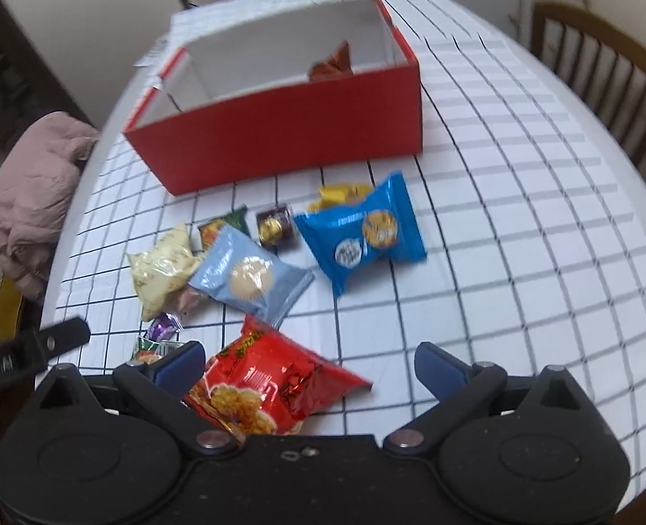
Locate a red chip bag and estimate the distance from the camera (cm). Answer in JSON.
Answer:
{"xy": [266, 386], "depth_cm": 16.8}

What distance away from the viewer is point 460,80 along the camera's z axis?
13.94 inches

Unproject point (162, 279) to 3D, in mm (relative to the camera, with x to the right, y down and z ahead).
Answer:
(-134, 14, 252)

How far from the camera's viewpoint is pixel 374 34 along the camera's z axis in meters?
0.357

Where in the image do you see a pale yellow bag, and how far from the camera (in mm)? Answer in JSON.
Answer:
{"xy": [159, 272], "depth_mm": 253}

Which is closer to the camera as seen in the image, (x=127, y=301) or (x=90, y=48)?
(x=127, y=301)

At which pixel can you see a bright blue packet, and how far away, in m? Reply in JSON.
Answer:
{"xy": [362, 232], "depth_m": 0.225}

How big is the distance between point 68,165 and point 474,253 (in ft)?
3.502

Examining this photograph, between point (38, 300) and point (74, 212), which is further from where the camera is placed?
point (38, 300)

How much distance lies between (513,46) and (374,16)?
0.839ft

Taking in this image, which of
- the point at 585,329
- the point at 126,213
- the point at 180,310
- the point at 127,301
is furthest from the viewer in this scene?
the point at 126,213

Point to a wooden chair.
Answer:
(600, 70)

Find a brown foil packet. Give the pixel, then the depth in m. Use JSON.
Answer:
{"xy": [332, 63], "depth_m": 0.318}

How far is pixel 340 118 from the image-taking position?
261mm

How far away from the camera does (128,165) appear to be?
415 millimetres

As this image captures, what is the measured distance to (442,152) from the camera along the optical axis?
30.1 cm

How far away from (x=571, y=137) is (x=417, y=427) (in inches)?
15.38

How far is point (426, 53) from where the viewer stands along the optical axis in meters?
0.398

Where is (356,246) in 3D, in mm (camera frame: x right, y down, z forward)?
(23, -11, 228)

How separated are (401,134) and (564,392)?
0.854 ft

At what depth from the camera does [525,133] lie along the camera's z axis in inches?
11.54

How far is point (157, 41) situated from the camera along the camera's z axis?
719mm

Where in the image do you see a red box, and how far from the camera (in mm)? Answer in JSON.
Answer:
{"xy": [284, 132], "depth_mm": 272}
